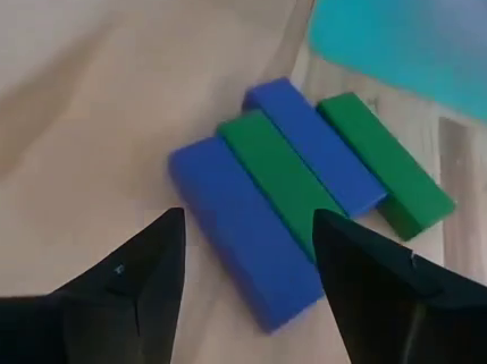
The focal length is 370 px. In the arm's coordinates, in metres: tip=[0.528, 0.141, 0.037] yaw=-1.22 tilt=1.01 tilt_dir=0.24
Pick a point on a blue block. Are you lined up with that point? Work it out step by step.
Blue block: pixel (270, 268)
Where the gripper would land, going straight down: (241, 257)
Gap right in the image ~ 0.011 m
Gap up in the image ~ -0.003 m
Image right, in the arm's axes = (cos(yaw), sin(yaw)) = (cos(-1.22), sin(-1.22)) = (0.344, -0.939)
Image up, in the arm's axes = (-sin(yaw), cos(yaw)) = (0.939, 0.344)
Move = gap right * image right + gap up * image up = 0.011 * (0.344, -0.939) + (-0.003) * (0.939, 0.344) = (0.001, -0.011) m
New position = tip + move = (0.528, 0.141) + (0.001, -0.011) = (0.529, 0.130) m
Distance to move = sqrt(0.001**2 + (-0.011)**2) = 0.011 m
Lined up (within 0.02 m)? 0.011 < 0.02, so yes
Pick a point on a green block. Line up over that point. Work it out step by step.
Green block: pixel (417, 204)
Where the gripper would land, going straight down: (241, 257)
Gap right in the image ~ 0.077 m
Gap up in the image ~ 0.028 m
Image right, in the arm's axes = (cos(yaw), sin(yaw)) = (cos(-1.22), sin(-1.22)) = (0.344, -0.939)
Image up, in the arm's axes = (-sin(yaw), cos(yaw)) = (0.939, 0.344)
Move = gap right * image right + gap up * image up = 0.077 * (0.344, -0.939) + 0.028 * (0.939, 0.344) = (0.053, -0.063) m
New position = tip + move = (0.528, 0.141) + (0.053, -0.063) = (0.581, 0.078) m
Distance to move = sqrt(0.053**2 + (-0.063)**2) = 0.082 m
Lined up to begin with (within 0.02 m)? 0.082 >= 0.02, so no
